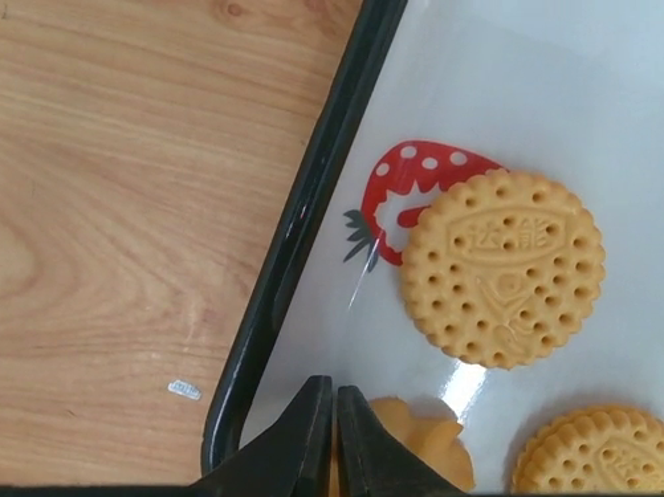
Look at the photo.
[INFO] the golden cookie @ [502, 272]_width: 4.9 cm
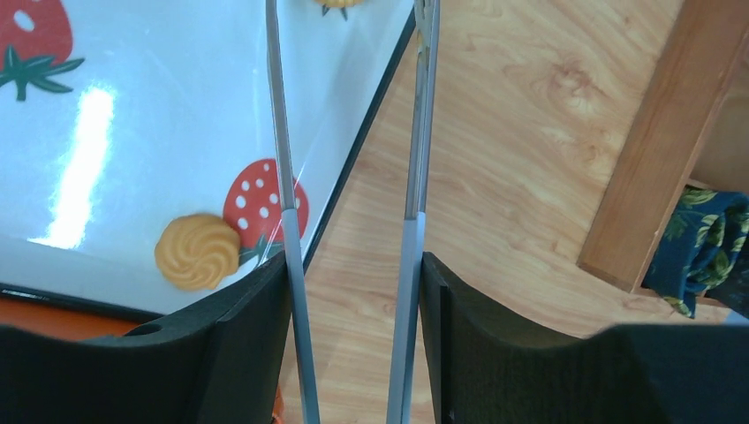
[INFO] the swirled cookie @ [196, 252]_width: 4.1 cm
